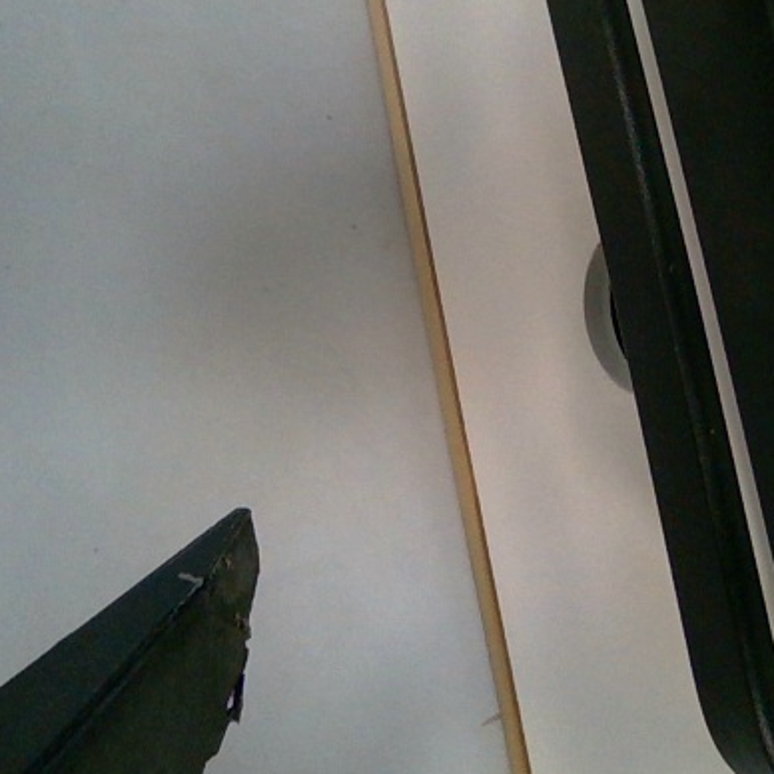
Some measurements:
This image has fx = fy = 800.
Looking through the gripper camera, what's the vertical distance between the gripper's aim line and the handle at <665, 364>? I need it in m. Use signs: + is down. -0.007
Which direction, left or right, aligns the end effector with the handle at <665, 364>? right
How far in front of the tool tip does the handle at <665, 364> sit along the gripper's axis, ignoring sideways offset? I need it in m. 0.030
